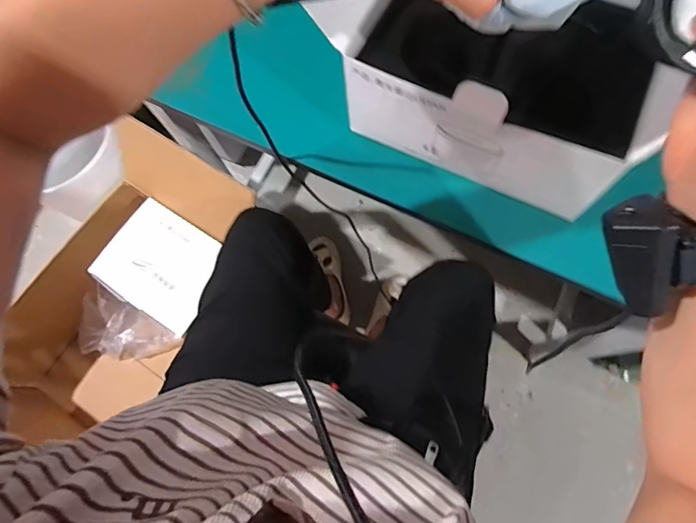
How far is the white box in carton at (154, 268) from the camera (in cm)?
98.5
